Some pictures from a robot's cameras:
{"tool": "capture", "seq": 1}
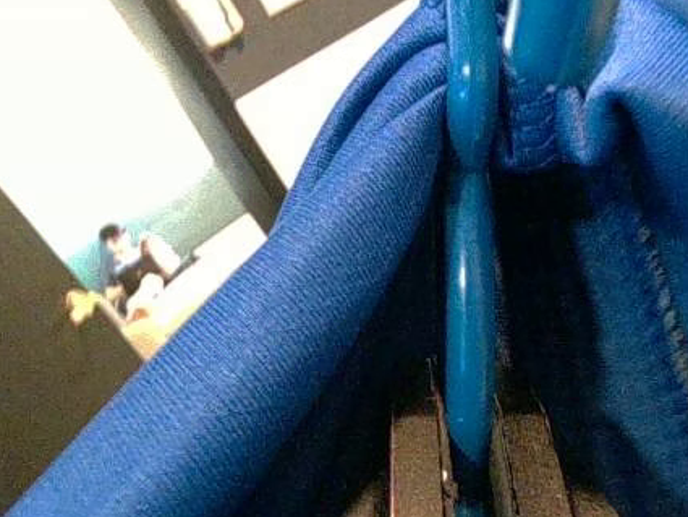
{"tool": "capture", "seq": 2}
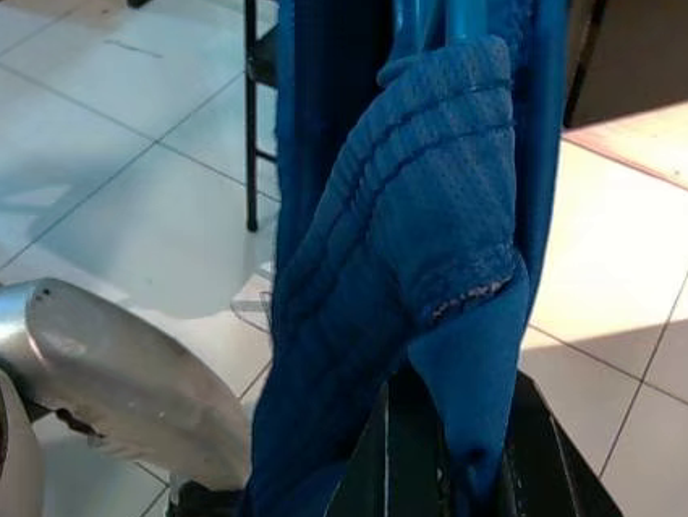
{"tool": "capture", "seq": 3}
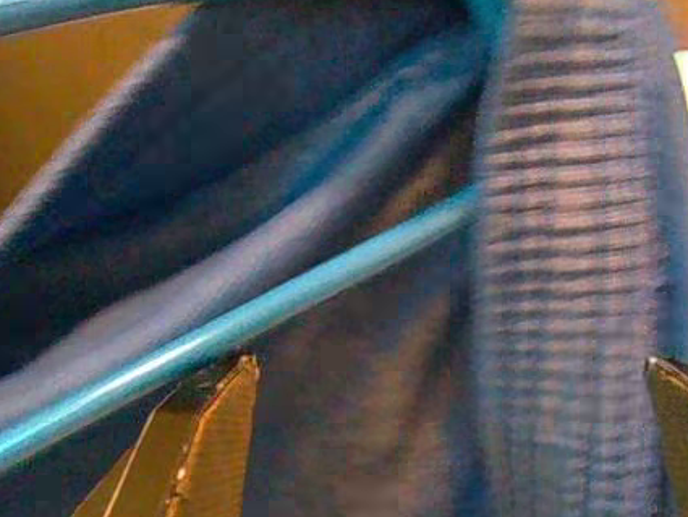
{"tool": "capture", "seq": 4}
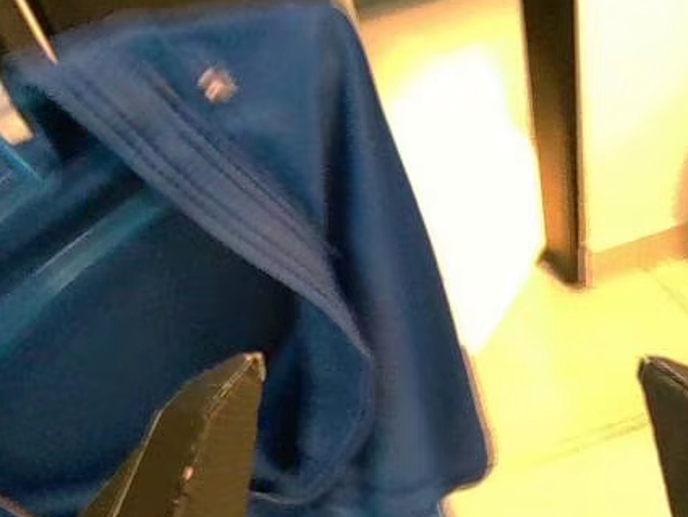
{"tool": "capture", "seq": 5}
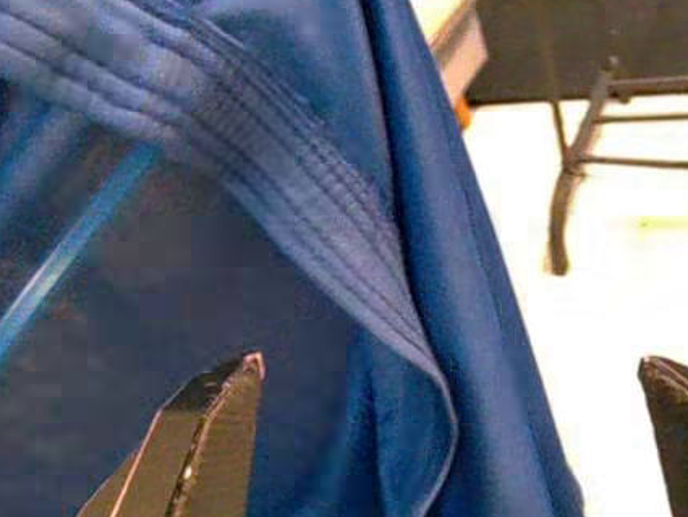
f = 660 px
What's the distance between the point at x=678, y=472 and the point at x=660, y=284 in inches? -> ~35.0 inches.
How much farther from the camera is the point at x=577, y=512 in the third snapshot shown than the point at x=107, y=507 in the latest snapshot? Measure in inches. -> 1.1 inches.
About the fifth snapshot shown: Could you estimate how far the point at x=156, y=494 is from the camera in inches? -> ~3.0 inches.
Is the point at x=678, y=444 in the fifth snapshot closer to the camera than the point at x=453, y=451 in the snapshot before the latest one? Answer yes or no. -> Yes.
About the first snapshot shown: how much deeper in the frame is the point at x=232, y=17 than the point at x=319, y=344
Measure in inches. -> ~33.9 inches.
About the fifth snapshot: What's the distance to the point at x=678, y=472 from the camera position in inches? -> ~3.7 inches.
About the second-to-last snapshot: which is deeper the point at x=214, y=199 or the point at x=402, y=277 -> The point at x=402, y=277.
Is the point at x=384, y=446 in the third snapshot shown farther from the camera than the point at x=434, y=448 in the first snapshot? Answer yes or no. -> Yes.
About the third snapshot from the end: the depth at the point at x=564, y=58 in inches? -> ~3.8 inches.
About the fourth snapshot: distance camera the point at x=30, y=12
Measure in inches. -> ~36.6 inches.
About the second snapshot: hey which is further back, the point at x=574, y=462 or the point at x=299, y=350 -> The point at x=299, y=350.
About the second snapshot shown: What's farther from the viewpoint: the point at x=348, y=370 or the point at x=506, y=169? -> The point at x=348, y=370.
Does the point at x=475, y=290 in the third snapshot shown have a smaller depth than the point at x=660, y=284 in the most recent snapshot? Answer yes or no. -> Yes.
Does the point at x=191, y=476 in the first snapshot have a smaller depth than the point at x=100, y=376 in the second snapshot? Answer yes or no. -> Yes.
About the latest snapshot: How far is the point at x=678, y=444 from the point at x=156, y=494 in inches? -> ~2.9 inches.
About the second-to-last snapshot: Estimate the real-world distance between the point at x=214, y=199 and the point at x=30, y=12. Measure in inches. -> ~33.9 inches.
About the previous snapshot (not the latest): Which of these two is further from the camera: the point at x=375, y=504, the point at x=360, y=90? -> The point at x=375, y=504.
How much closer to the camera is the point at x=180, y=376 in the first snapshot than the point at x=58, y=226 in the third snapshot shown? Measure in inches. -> 1.1 inches.
